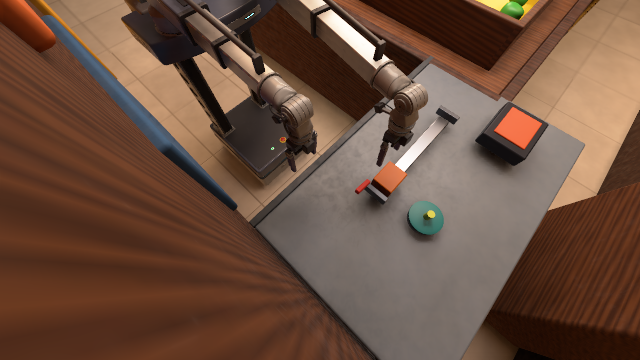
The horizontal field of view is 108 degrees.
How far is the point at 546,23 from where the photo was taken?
133.8 cm

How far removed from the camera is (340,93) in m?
1.898

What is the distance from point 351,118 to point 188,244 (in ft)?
6.551

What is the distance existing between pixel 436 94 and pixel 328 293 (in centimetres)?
97.6

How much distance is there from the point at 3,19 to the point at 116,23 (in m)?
3.398

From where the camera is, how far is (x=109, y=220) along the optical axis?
0.101 meters

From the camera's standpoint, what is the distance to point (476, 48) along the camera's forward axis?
115.5cm

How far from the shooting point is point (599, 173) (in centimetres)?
182.5

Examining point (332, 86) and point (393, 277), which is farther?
point (332, 86)

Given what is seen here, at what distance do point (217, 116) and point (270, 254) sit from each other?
115.0 centimetres

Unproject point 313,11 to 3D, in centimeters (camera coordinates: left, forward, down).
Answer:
(1.8, 63.8, -46.2)

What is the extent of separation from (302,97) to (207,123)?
178.2 centimetres

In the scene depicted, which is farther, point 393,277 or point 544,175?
point 544,175

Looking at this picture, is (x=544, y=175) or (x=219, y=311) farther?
(x=544, y=175)

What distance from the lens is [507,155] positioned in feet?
2.881

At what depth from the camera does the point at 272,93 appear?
1.757 ft

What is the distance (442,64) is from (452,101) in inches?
9.27

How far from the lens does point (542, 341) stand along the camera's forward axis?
1091mm

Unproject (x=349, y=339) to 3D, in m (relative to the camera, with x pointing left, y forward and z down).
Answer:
(-0.075, 0.591, 0.405)

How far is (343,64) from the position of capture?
5.400ft

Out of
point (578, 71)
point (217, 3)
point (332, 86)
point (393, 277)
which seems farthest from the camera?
point (578, 71)

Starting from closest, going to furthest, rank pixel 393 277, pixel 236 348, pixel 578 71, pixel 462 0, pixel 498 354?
pixel 236 348 → pixel 393 277 → pixel 462 0 → pixel 498 354 → pixel 578 71

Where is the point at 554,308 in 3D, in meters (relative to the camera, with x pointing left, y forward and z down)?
(-0.974, 0.966, 0.534)
